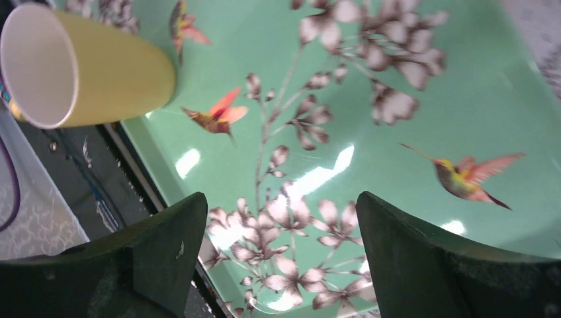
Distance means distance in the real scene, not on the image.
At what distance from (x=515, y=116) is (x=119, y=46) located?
0.928 ft

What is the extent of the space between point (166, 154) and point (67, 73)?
0.107 metres

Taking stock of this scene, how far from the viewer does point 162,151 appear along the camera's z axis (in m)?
0.301

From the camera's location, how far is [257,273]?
288 mm

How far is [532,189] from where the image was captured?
0.191 metres

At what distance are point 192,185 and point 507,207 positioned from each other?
26.9cm

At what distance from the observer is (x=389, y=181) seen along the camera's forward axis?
0.732ft

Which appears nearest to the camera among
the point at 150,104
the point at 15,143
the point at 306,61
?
the point at 306,61

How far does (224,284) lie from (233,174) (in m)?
0.118

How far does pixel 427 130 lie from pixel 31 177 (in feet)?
1.641

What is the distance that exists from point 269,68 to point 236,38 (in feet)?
0.131

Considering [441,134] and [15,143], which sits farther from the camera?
[15,143]

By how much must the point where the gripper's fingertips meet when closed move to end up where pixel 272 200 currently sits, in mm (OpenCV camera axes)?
(-9, 17, 115)

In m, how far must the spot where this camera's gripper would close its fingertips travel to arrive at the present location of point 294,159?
0.101

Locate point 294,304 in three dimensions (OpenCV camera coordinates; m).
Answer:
(0.011, 0.139, 0.279)

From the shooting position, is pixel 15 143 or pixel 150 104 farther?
pixel 15 143

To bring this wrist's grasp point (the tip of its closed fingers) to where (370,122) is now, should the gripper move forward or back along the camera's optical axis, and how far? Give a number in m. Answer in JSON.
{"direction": "forward", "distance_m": 0.070}

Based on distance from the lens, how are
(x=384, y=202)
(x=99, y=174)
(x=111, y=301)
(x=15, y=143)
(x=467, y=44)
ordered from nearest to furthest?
(x=111, y=301) < (x=384, y=202) < (x=467, y=44) < (x=99, y=174) < (x=15, y=143)

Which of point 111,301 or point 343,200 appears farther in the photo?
point 343,200

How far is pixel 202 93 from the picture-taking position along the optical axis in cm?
26.8

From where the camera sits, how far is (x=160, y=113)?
292 mm

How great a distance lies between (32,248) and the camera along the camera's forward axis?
434 mm

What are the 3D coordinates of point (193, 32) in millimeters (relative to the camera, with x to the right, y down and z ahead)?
(-82, -118, 259)

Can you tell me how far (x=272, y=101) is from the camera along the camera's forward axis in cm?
24.4

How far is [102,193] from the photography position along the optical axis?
1.153 ft

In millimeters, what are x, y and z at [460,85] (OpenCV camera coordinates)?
(121, -53, 194)

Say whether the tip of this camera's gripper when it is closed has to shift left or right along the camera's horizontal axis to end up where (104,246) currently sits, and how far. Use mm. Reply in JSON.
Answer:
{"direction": "left", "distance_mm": 48}
